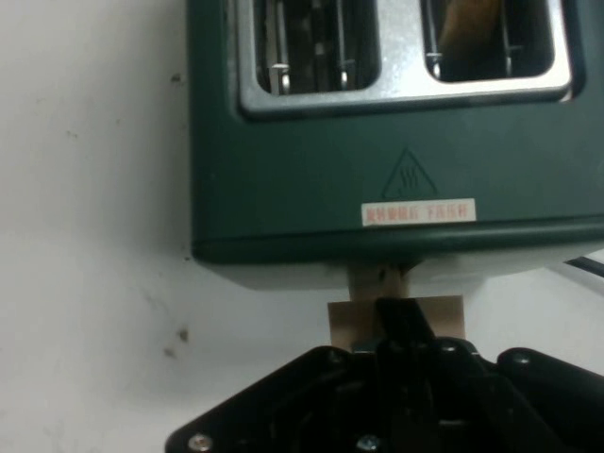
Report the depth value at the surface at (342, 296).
roughly 31.4 cm
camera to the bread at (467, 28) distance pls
roughly 18.7 cm
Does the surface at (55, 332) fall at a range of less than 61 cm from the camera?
yes
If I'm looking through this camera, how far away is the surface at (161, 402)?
roughly 30.8 cm
